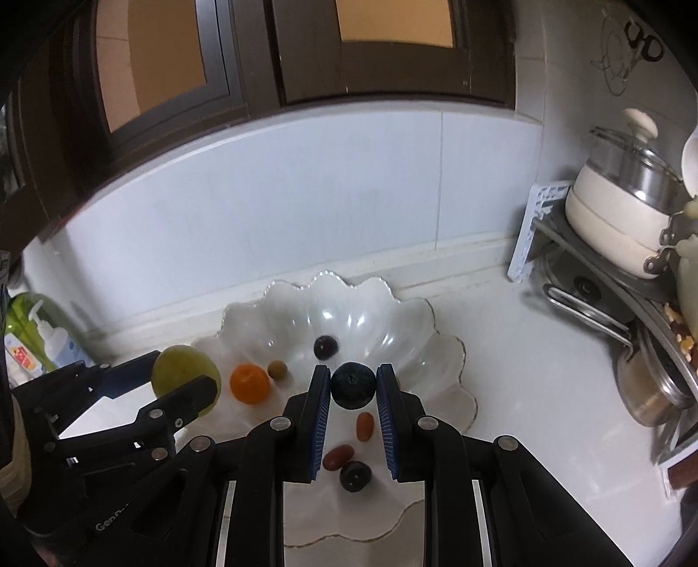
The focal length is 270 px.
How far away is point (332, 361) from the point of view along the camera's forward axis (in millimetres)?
306

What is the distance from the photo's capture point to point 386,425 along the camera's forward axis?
0.087m

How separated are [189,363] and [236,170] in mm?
205

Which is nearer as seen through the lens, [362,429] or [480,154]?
[362,429]

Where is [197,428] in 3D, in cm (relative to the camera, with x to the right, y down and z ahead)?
(-15.4, 12.8, 21.3)

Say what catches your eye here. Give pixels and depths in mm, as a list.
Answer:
- dark berry (352, 385): 117 mm

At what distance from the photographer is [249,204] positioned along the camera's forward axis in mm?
273

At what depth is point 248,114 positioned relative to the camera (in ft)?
0.846

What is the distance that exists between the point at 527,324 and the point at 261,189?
0.385 m

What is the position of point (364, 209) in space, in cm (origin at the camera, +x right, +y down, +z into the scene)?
(1.4, -11.0, 31.3)

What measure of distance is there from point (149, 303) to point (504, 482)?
0.438 meters

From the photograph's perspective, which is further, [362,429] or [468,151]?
[468,151]

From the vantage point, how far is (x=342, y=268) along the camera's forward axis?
361 mm

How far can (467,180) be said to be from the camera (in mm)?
310

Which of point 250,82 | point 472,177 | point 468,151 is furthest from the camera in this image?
point 472,177

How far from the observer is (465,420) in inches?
7.25

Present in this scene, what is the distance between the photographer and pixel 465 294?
1.235 ft

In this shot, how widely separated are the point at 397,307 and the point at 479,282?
0.603ft
